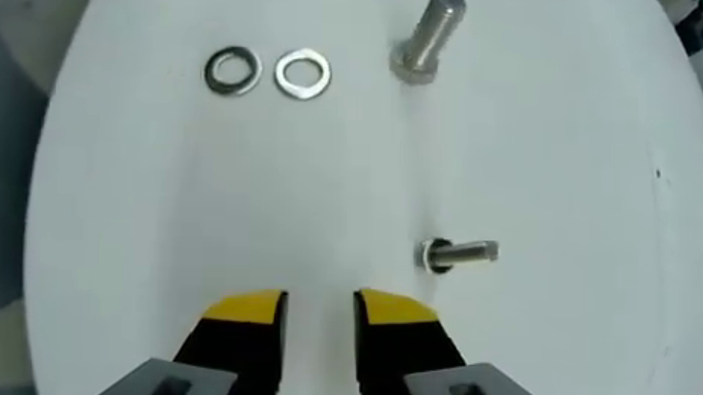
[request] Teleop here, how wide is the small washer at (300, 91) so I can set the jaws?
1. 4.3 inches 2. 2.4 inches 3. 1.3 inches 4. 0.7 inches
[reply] 3
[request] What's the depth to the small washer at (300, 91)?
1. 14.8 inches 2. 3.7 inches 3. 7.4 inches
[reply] 3
